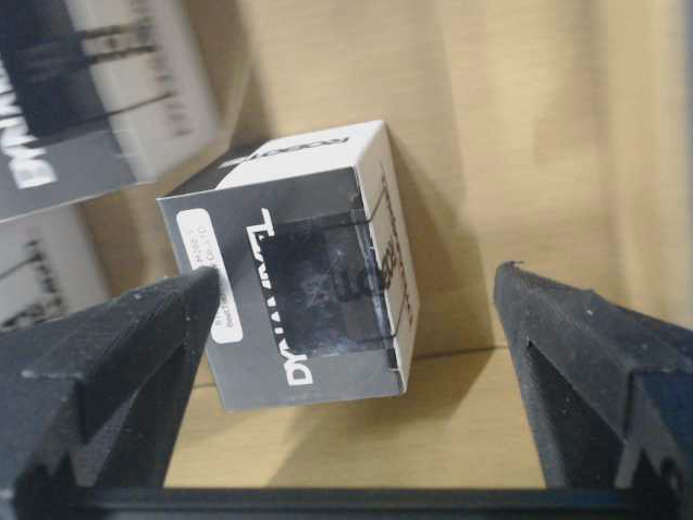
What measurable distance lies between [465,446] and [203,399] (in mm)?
93

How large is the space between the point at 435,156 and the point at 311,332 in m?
0.066

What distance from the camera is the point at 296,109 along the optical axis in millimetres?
198

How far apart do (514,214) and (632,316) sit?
0.293ft

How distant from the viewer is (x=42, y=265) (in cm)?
20.9

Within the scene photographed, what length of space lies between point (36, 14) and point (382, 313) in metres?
0.100

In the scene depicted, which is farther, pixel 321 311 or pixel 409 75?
pixel 409 75

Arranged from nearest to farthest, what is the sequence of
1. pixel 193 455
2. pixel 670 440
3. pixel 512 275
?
pixel 670 440
pixel 512 275
pixel 193 455

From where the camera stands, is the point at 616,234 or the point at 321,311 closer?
the point at 321,311

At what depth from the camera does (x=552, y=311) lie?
0.124 metres

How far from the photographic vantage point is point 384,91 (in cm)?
19.3

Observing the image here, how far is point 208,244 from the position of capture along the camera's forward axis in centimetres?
15.9

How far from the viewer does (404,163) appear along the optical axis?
0.657ft

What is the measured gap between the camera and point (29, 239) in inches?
8.08

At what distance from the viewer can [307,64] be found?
0.193m

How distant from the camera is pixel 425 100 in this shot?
0.193m

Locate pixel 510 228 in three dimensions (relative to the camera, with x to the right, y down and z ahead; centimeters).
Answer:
(4.7, -0.9, 20.3)

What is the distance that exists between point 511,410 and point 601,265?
53mm

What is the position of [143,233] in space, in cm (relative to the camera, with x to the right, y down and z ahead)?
(-6.4, -0.8, 22.1)

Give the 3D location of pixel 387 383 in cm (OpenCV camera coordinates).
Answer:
(1.0, 2.9, 16.6)

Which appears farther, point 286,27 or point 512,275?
point 286,27

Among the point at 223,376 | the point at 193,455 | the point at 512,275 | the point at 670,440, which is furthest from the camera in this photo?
the point at 193,455

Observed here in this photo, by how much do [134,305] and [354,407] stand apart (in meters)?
0.096
